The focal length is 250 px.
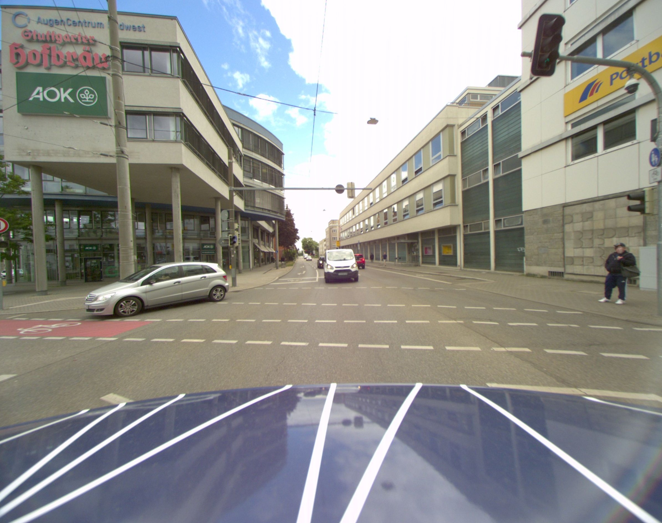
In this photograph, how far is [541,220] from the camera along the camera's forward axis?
1241 cm

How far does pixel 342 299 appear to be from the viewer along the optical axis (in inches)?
385

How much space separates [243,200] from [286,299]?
2144 cm

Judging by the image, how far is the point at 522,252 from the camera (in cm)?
1463

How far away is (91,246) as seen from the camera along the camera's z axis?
23303mm

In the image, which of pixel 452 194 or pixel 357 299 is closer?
pixel 357 299

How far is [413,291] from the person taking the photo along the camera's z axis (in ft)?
37.2

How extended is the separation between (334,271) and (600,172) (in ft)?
40.5

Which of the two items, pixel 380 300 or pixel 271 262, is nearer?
pixel 380 300

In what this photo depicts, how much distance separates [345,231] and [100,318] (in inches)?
2442

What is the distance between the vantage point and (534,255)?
12858mm

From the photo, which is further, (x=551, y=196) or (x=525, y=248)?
(x=525, y=248)

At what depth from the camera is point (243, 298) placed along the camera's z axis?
447 inches

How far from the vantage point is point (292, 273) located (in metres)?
25.6

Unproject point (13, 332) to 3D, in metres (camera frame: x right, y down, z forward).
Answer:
(-8.63, 1.93, 7.03)

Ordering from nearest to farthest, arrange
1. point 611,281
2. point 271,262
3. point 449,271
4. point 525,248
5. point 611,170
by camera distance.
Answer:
1. point 611,281
2. point 611,170
3. point 525,248
4. point 449,271
5. point 271,262

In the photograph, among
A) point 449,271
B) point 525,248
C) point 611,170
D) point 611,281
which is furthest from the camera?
point 449,271

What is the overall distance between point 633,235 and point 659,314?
217 inches

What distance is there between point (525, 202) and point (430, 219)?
32.3ft

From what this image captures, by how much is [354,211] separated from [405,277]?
132 feet

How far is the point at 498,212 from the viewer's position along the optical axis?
1617 centimetres

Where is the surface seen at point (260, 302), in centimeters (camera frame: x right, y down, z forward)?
(-276, 160, 1004)

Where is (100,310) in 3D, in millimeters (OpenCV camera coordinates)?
(-6517, 1386, 7269)
